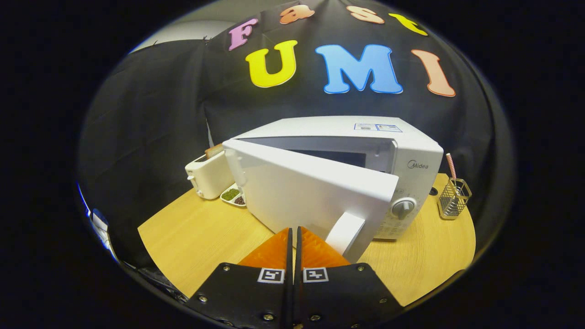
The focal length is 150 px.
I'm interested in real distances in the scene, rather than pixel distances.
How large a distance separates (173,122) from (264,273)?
3.550 feet

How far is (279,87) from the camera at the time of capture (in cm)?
63.1

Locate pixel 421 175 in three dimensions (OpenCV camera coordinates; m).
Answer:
(0.164, 0.007, 0.146)

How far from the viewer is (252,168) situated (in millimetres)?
216

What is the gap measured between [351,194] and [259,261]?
0.286ft

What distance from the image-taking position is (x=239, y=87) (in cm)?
70.3

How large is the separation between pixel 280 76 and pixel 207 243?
826mm

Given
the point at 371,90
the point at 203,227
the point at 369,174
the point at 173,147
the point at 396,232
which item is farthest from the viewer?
the point at 173,147

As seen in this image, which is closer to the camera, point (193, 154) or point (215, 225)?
point (215, 225)

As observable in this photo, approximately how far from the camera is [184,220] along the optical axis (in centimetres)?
39.6

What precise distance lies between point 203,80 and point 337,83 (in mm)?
958

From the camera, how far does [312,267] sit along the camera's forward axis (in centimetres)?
7.6

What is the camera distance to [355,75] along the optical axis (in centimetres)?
47.2

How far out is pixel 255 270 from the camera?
6.4 cm

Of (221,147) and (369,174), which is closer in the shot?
(369,174)

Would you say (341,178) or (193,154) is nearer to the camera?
(341,178)

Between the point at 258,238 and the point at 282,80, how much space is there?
75.2 centimetres

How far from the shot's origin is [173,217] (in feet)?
1.35

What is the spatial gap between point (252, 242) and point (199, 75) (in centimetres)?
127.4

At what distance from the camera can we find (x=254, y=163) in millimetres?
202

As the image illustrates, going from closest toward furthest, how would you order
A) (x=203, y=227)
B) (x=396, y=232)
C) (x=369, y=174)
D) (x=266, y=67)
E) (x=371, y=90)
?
1. (x=369, y=174)
2. (x=396, y=232)
3. (x=203, y=227)
4. (x=371, y=90)
5. (x=266, y=67)

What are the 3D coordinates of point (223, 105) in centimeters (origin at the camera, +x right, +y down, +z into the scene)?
(-47.2, -48.2, 79.7)

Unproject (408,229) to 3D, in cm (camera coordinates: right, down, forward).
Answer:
(26.6, 16.0, 25.4)
